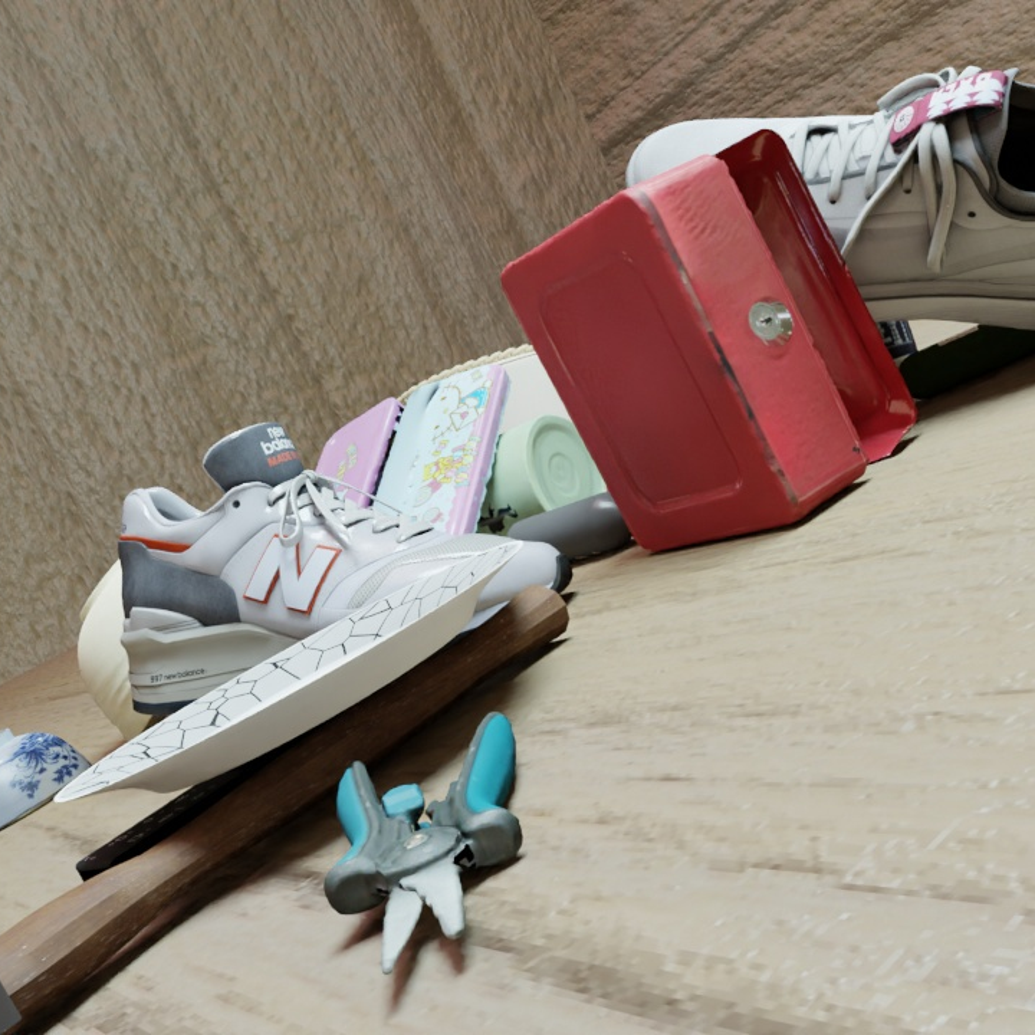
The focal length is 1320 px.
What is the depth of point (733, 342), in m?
0.536
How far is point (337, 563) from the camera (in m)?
0.591
